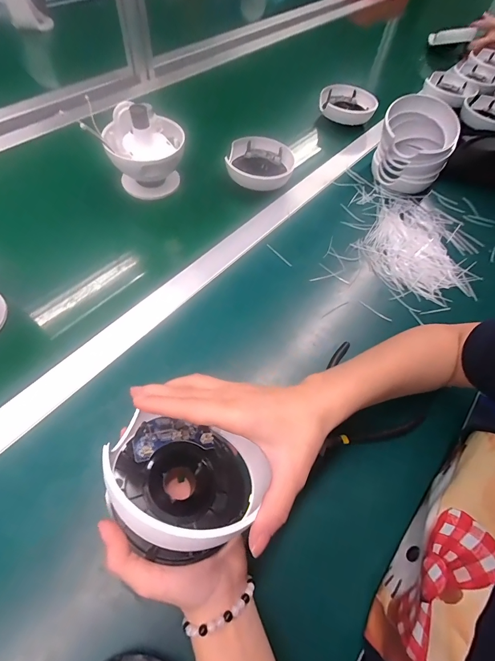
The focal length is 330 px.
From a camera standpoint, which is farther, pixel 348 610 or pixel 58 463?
pixel 58 463

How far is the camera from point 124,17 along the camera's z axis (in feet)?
2.122

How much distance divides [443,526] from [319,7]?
4.348 feet

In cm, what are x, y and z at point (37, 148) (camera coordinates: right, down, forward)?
(-40.6, -35.2, 63.1)

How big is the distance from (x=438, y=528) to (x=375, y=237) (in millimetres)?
407

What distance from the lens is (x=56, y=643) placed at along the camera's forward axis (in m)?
0.251

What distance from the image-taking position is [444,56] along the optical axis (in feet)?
2.987

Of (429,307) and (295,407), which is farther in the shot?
(429,307)

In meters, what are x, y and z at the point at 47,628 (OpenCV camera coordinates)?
(-0.158, 0.235, 0.257)

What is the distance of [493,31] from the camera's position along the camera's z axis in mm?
847

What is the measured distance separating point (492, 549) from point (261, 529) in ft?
0.478

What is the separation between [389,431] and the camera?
1.162 ft

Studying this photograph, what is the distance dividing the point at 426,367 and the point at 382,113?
1040mm

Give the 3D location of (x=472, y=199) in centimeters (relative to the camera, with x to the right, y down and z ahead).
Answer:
(39.9, -23.2, 57.8)

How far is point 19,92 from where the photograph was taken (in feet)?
2.815

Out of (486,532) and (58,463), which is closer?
(486,532)

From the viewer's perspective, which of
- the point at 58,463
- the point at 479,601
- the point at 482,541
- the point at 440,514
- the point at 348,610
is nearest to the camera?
the point at 479,601

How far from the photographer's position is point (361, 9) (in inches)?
42.47

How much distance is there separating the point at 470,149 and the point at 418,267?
28.3 centimetres

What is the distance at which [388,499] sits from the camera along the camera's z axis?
34.4 centimetres

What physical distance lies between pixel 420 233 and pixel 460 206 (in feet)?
0.415

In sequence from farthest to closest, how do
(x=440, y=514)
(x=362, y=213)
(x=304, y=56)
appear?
1. (x=304, y=56)
2. (x=362, y=213)
3. (x=440, y=514)

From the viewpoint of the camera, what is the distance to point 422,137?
1.911ft
